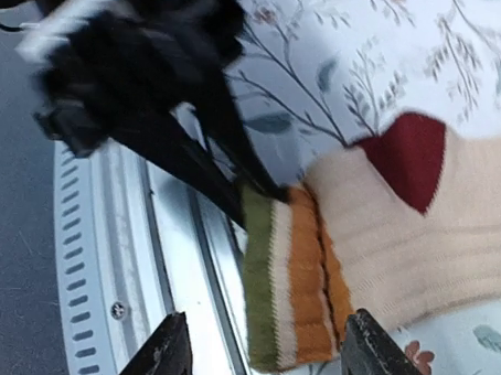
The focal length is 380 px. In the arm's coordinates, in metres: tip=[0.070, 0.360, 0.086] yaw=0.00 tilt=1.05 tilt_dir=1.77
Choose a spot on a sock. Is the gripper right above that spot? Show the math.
Sock: at (420, 221)
Spot straight below the gripper: (303, 333)
Offset right in the picture ≈ 0.051 m
Offset up in the picture ≈ 0.041 m
Picture right, in the arm's axes = (cos(yaw), sin(yaw)) = (cos(0.00), sin(0.00)) = (1.000, 0.000)
Picture up, in the arm's axes = (-sin(yaw), cos(yaw)) = (0.000, 1.000)
Move = offset right × picture right + offset up × picture up = 0.051 × (1.000, 0.000) + 0.041 × (0.000, 1.000) = (0.051, 0.041) m
Target = tip + move = (0.070, 0.360) + (0.051, 0.041) = (0.121, 0.401) m
Length of the move = √(0.051² + 0.041²) = 0.065 m
Lined up (within 0.02 m)? 0.065 ≥ 0.02, so no
